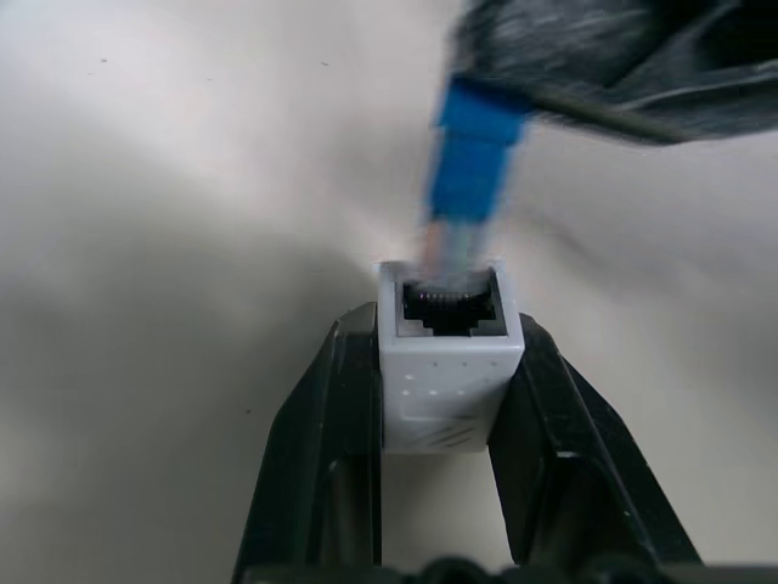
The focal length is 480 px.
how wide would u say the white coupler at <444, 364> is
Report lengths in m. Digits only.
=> 0.021
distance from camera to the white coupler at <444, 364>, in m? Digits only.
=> 0.071
